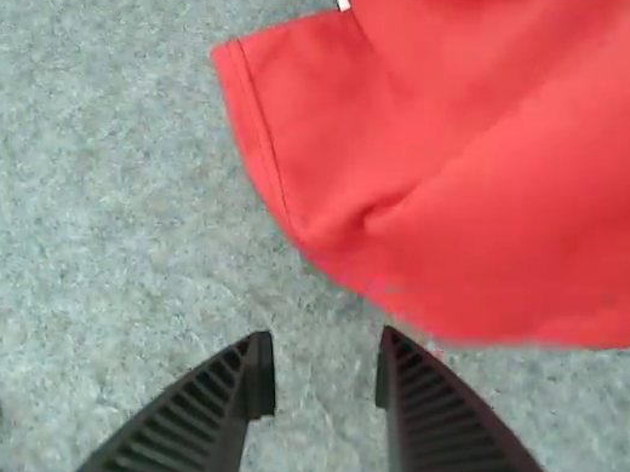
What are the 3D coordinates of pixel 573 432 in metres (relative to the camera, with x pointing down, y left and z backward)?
(0.089, -0.116, -0.251)

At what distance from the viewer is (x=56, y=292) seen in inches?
9.80

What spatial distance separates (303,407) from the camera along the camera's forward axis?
9.64 inches

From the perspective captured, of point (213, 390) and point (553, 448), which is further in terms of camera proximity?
point (553, 448)

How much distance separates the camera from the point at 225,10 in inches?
9.83

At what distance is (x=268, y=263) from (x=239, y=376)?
0.134 meters

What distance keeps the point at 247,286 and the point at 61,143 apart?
0.107 meters

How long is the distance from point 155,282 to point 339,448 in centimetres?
11.1

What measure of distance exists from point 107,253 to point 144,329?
1.52 inches

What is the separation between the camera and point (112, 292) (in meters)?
0.248

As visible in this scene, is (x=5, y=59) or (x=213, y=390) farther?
(x=5, y=59)

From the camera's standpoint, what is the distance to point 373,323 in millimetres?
244

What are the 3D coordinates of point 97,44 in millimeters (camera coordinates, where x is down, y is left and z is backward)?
(-87, 98, -249)

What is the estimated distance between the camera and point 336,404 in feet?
0.806

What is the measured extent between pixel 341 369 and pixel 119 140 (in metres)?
0.143

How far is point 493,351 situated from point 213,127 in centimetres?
16.1

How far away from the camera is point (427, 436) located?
9.5 cm

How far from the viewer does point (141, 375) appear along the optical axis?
24.8 centimetres

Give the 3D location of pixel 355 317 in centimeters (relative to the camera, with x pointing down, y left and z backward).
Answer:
(3.6, -1.8, -24.4)

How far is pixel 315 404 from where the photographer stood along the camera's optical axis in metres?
0.245
